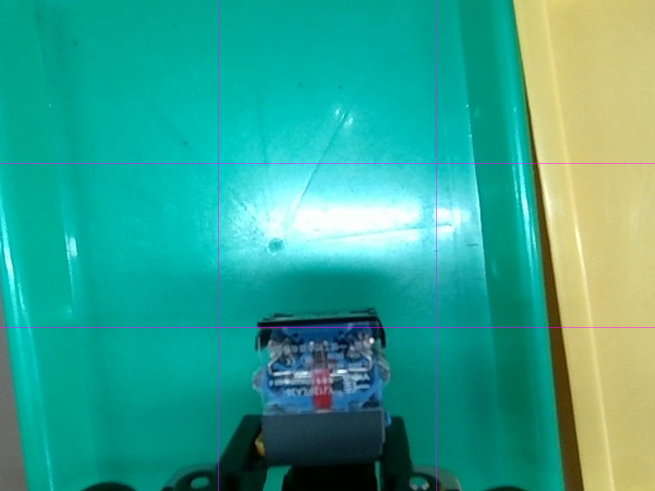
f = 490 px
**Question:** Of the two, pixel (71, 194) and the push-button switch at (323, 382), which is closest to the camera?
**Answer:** Closer: the push-button switch at (323, 382)

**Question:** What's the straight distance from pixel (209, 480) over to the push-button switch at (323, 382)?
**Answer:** Estimated: 3.7 centimeters.

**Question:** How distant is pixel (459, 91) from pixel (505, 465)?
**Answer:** About 19.3 centimeters apart.

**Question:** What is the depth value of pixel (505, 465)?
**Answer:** Approximately 24.2 centimeters.

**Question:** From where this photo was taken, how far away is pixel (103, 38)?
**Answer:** 25.6 centimeters or so.

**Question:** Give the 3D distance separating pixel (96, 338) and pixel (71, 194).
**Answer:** Approximately 7.4 centimeters.

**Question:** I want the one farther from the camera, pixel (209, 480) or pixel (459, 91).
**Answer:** Pixel (459, 91) is deeper.

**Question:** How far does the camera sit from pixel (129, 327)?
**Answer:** Depth: 25.4 centimeters.

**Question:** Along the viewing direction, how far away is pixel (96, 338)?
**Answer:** 25.4 centimeters from the camera.

